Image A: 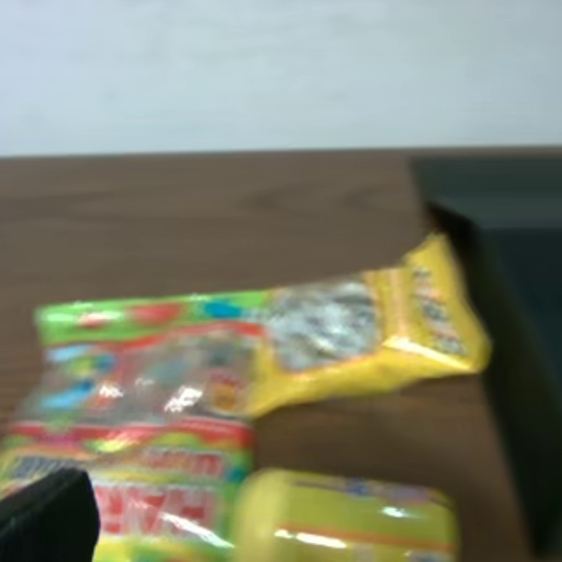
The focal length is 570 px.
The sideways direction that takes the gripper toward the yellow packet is right.
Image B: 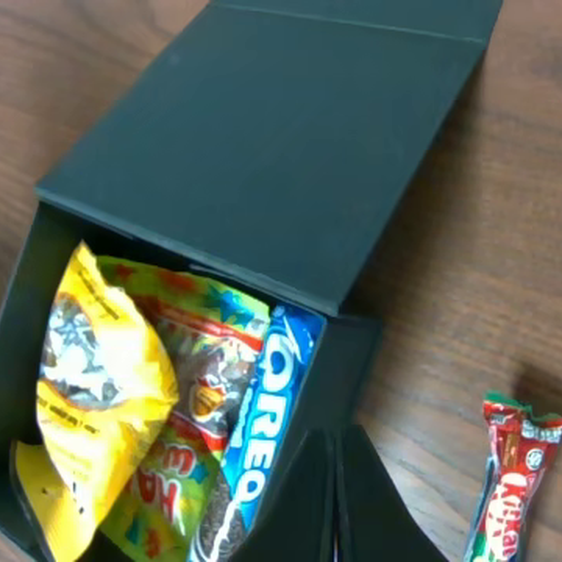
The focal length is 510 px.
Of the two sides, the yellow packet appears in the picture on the left.
